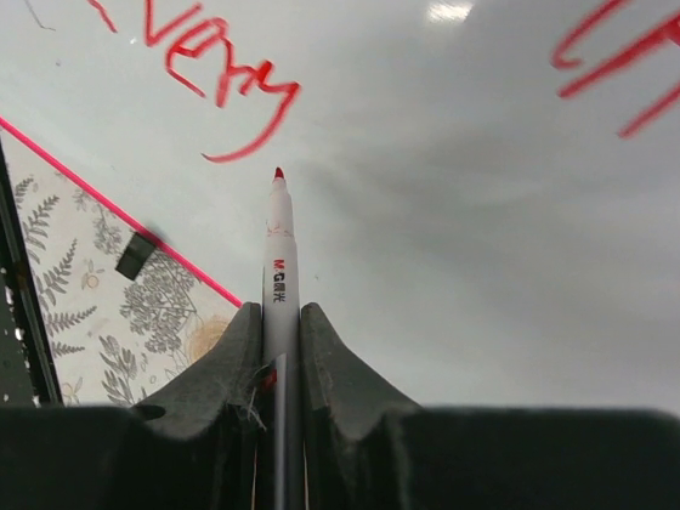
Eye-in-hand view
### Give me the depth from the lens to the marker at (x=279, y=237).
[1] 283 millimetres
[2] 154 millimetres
[2] 154 millimetres

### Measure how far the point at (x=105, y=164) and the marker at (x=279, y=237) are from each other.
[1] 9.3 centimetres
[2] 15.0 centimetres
[2] 15.0 centimetres

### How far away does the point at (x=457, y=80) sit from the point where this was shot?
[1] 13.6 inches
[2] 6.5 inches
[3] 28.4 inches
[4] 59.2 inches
[2] 6.5 inches

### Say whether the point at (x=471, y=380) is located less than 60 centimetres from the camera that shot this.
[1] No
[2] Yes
[2] Yes

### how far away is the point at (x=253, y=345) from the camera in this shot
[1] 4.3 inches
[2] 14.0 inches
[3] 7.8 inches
[1] 4.3 inches

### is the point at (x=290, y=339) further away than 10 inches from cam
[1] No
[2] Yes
[1] No

